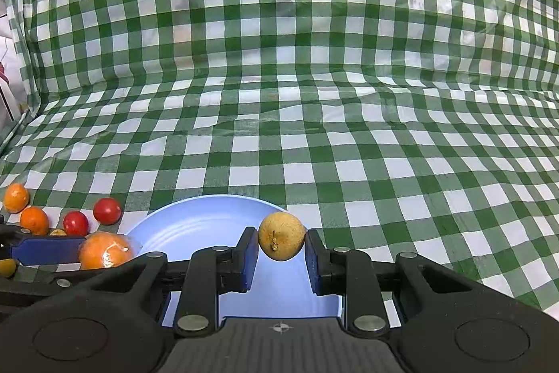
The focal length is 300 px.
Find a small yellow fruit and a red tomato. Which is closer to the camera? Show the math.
Small yellow fruit: pixel (281, 232), depth ~ 14.0 cm
Red tomato: pixel (107, 212), depth ~ 28.2 cm
Depths: 14.0 < 28.2
Closer: small yellow fruit
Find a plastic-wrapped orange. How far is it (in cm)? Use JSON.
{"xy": [103, 250], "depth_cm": 15.3}
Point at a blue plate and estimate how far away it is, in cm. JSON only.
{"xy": [185, 226], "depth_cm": 27.5}
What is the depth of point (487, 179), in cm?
32.5
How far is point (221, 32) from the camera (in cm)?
48.6
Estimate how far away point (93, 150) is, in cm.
37.2
